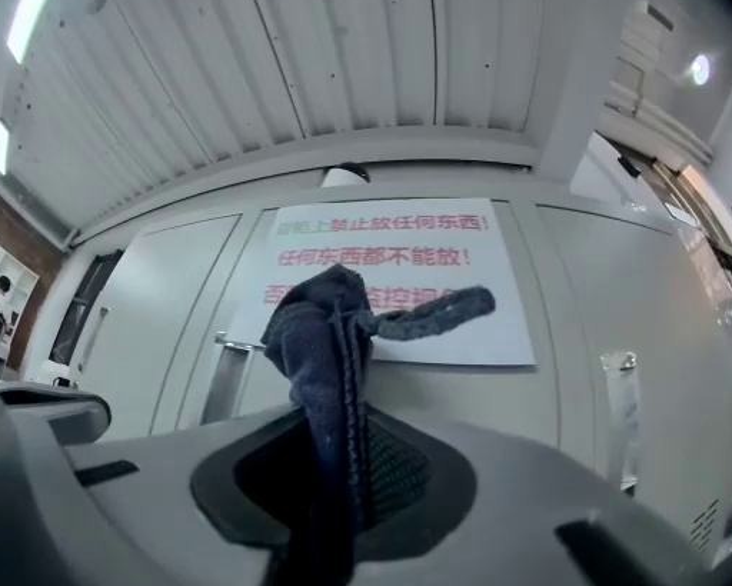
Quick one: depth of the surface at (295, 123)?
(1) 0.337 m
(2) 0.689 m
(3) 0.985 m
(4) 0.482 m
(3)
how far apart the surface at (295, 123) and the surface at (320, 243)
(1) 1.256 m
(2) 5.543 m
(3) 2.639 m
(1)
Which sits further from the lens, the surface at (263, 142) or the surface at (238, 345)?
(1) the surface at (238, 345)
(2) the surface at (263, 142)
(2)
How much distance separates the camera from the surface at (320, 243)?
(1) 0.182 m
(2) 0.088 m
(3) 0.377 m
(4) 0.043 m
(1)
